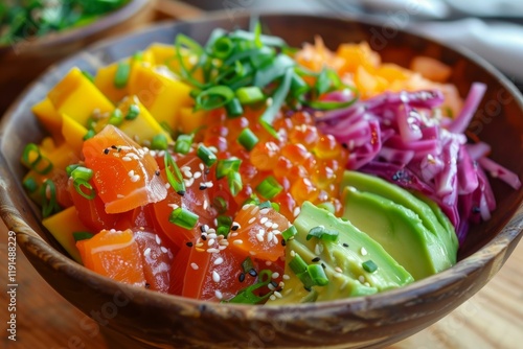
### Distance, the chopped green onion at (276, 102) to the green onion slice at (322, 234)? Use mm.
Estimated: 88 millimetres.

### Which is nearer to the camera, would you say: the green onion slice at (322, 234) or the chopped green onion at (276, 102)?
The green onion slice, it seems.

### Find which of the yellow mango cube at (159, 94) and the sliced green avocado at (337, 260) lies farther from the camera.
The yellow mango cube is further.

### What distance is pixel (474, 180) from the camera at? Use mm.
Close to 360 millimetres.

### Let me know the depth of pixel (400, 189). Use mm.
I'd say 350 millimetres.

